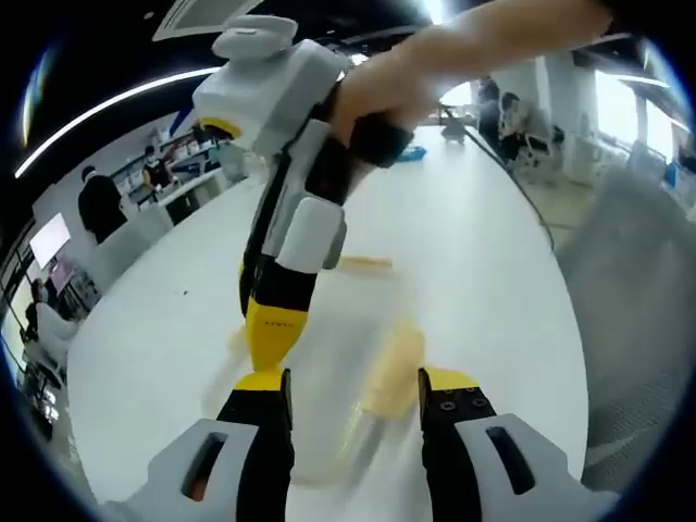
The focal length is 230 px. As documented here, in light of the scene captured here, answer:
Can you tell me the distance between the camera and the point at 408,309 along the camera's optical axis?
0.24 meters

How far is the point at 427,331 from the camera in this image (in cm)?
20.8

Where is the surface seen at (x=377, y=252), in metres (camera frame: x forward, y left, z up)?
(0.324, -0.033, 0.013)

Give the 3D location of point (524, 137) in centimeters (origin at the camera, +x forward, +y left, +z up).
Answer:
(190.8, -207.2, 151.3)

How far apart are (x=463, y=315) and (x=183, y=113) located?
225.89 inches

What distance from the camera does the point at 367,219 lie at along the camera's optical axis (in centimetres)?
41.1

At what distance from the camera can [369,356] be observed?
20.1cm

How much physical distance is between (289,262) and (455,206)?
1.253 ft

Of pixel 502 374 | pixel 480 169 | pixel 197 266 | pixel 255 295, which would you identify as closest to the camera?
pixel 255 295

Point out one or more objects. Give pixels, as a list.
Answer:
- yellow latch (385,364)
- clear container (348,375)

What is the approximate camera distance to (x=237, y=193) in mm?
868

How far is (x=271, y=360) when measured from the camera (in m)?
0.11

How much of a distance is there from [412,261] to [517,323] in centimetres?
15.5

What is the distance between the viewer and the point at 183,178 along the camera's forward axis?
3345 mm

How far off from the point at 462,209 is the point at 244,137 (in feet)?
1.24

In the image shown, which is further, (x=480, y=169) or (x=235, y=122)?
(x=480, y=169)

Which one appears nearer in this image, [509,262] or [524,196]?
[509,262]

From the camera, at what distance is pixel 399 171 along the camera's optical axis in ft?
2.02
